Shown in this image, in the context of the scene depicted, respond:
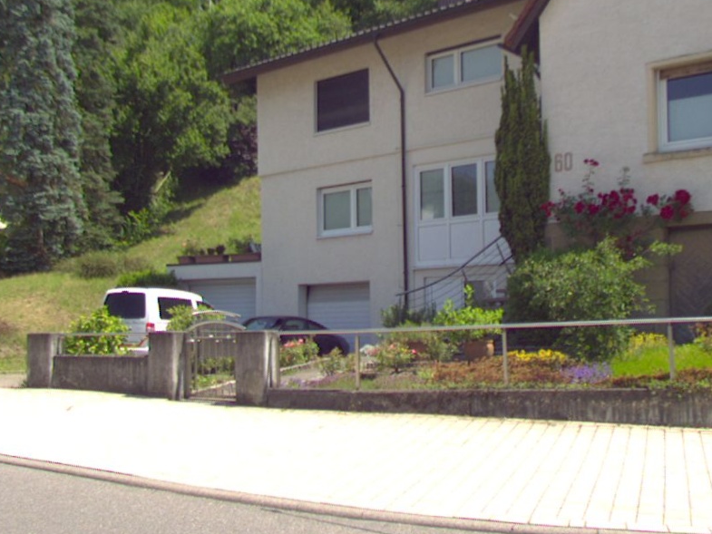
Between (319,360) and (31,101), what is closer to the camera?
(319,360)

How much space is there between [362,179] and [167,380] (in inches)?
408

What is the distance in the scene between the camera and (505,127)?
62.3ft

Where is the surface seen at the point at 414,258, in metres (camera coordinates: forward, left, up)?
(20.38, -1.32, 0.17)

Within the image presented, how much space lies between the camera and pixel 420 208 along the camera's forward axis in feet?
67.1

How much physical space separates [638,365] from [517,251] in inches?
345

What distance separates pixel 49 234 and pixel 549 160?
19.1m

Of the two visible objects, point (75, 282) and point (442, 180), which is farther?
point (75, 282)

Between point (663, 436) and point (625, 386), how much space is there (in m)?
1.03

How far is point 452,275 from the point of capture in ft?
64.7

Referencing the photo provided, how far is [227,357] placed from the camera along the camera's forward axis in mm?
13288

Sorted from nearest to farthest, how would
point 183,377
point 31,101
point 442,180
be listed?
1. point 183,377
2. point 442,180
3. point 31,101

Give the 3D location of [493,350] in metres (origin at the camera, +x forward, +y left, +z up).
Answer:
(11.83, -1.78, -1.05)

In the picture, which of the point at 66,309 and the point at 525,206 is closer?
the point at 525,206

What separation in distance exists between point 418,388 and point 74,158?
2454cm

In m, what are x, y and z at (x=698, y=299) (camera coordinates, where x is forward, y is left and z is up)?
(13.79, -5.14, -0.49)

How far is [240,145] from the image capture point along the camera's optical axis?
38.5 meters

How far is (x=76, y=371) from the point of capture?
42.7ft

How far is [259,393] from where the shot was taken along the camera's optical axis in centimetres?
1109

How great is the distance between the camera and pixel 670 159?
13.9 m

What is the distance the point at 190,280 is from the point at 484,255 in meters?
8.85

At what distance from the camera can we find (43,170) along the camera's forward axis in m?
28.7

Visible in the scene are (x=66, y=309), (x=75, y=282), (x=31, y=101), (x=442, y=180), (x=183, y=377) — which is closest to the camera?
(x=183, y=377)
